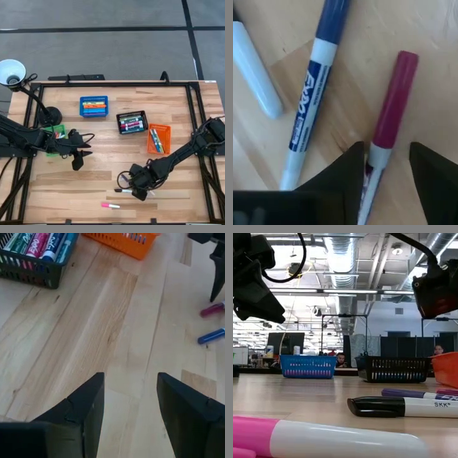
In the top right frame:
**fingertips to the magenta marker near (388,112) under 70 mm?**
yep

